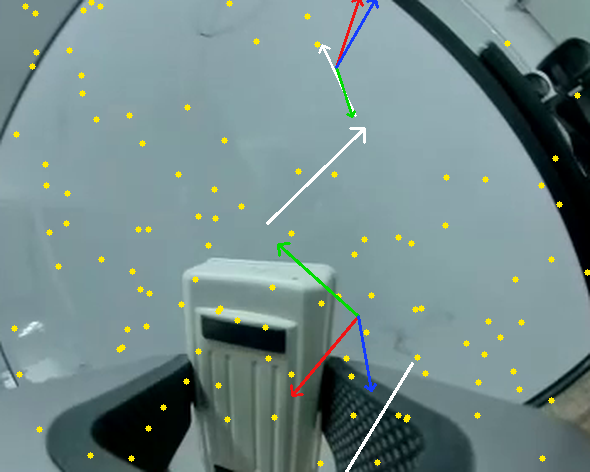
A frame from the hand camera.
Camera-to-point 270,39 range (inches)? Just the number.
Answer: 8.9
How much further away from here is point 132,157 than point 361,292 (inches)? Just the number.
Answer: 1.6
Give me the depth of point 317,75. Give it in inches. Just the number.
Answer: 8.7
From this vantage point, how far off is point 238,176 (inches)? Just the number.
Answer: 9.6
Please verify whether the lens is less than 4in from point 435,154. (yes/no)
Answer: no
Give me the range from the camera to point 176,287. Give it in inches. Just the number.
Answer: 10.6
